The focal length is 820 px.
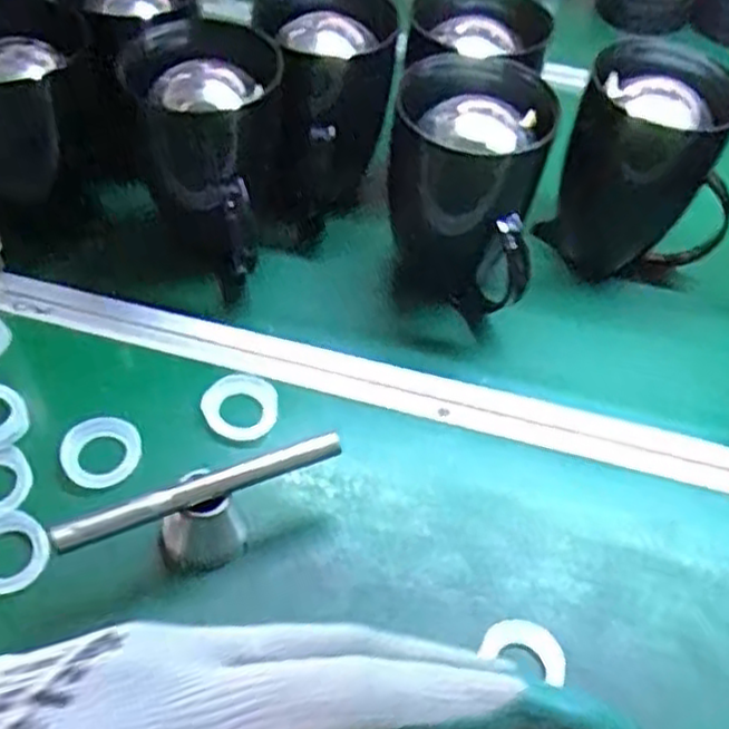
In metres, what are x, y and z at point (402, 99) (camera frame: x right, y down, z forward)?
(0.032, -0.221, 0.693)

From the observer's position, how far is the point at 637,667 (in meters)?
0.56

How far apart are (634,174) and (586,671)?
42.3 centimetres

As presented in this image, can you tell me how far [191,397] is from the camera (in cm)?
66.5

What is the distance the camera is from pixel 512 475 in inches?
25.81

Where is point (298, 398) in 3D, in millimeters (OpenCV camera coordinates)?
(-55, 28, 677)

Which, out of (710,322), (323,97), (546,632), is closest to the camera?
(546,632)

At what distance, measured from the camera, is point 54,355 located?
709 millimetres

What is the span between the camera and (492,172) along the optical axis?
676 millimetres

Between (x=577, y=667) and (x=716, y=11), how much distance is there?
98.5 centimetres

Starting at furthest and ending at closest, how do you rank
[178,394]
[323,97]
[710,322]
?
[710,322], [323,97], [178,394]

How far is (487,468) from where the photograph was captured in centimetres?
65.8

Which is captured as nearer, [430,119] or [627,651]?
[627,651]

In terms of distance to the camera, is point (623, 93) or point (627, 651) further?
point (623, 93)

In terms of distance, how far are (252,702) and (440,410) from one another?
1.778 feet

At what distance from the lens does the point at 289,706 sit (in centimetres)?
14.7

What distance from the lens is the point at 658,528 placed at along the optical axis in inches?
24.81

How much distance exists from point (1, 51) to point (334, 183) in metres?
0.32

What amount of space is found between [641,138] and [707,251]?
0.15m

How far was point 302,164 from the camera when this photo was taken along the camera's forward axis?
78.2cm

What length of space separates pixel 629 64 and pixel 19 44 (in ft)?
1.68

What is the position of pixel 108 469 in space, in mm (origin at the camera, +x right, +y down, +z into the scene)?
(-197, 81, 624)

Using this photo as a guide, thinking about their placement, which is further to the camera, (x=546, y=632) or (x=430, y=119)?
(x=430, y=119)
